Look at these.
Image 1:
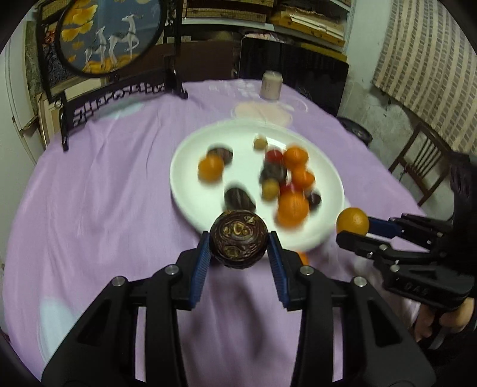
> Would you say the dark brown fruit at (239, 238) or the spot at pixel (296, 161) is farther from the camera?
the spot at pixel (296, 161)
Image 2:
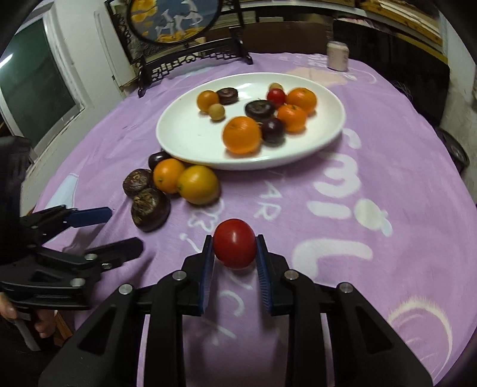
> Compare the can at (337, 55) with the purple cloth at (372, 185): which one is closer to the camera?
the purple cloth
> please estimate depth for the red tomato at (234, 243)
around 0.108 m
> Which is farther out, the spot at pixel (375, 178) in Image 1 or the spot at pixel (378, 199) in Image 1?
the spot at pixel (375, 178) in Image 1
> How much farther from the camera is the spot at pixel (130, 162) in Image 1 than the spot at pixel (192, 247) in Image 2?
0.125 m
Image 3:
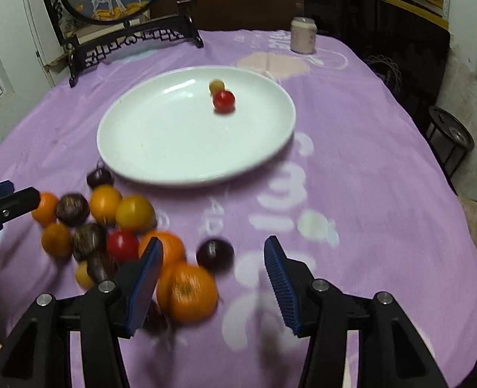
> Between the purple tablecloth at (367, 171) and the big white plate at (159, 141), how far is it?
around 0.263 m
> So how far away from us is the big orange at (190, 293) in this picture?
around 0.145 m
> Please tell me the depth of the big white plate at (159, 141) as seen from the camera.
around 0.277 m
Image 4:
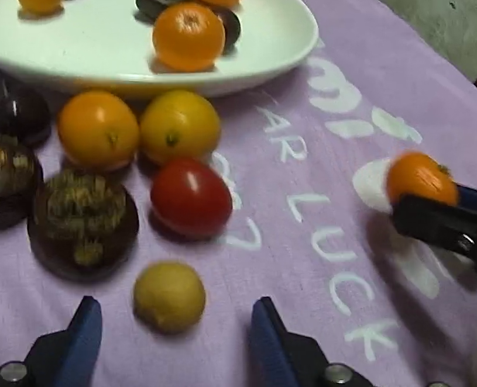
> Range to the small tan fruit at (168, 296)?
around 0.112 m
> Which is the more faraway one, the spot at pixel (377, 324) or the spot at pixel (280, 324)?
the spot at pixel (377, 324)
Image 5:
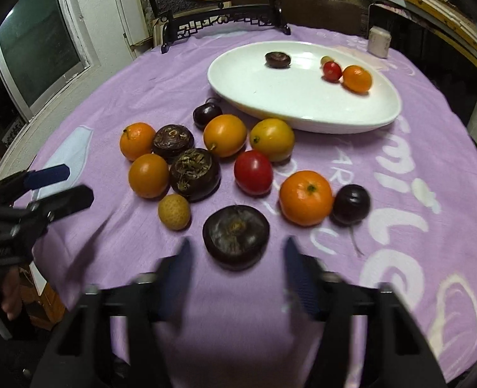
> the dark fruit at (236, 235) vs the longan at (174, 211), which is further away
the longan
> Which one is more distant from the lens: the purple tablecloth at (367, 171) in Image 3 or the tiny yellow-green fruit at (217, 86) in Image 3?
the tiny yellow-green fruit
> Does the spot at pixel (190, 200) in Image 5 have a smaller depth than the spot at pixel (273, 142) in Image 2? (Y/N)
Y
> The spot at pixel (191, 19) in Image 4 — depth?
around 0.181 m
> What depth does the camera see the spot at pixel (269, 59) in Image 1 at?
around 0.995 m
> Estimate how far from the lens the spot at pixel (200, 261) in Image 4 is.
around 0.145 m
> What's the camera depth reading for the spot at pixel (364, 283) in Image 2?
around 0.103 m
